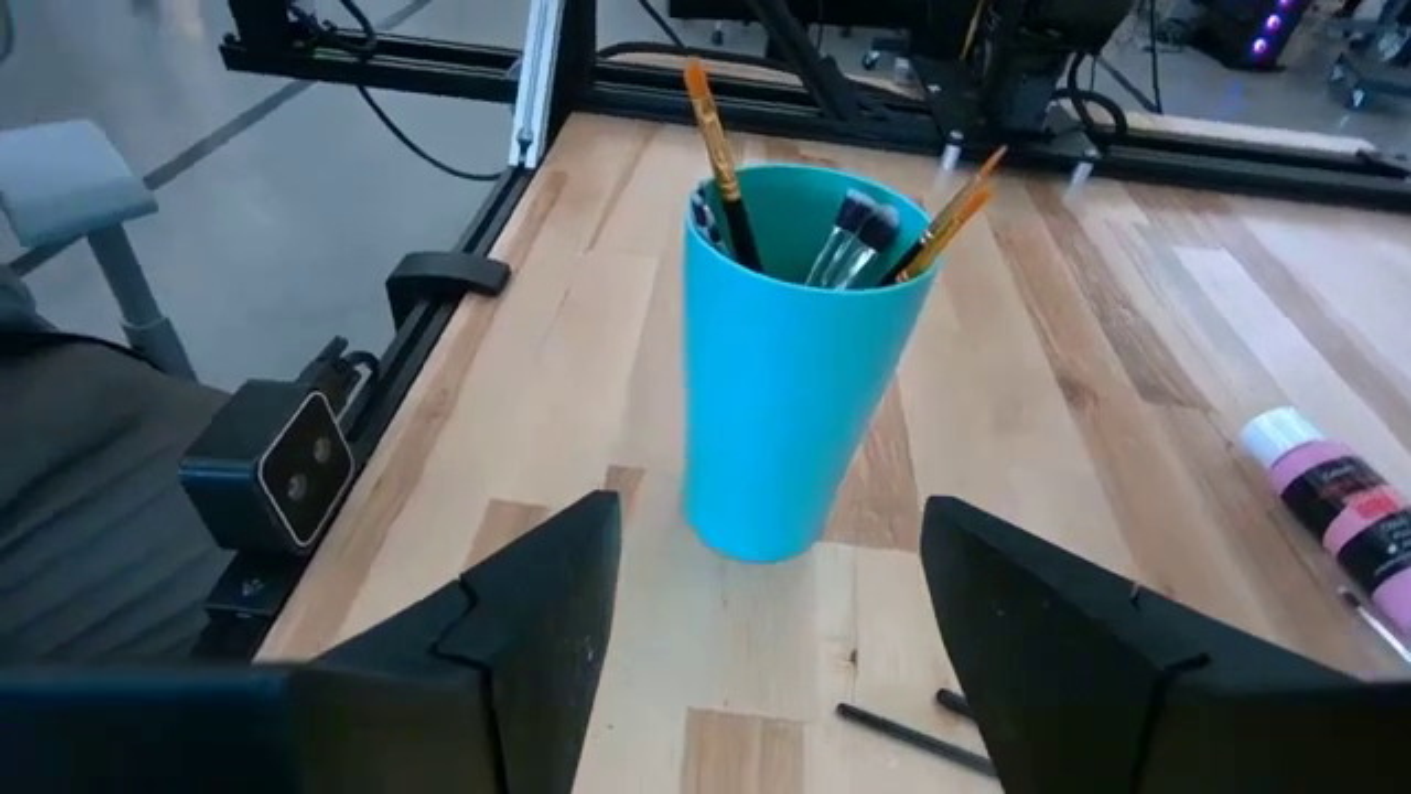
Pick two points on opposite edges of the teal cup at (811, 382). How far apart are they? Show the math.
Actual span ≈ 13.6 cm
Opposite edges: (811, 168), (811, 541)
Span in the image = 541 − 168 = 373 px
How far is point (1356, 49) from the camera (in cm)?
382.6
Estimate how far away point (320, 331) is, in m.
1.609
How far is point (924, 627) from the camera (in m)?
0.262
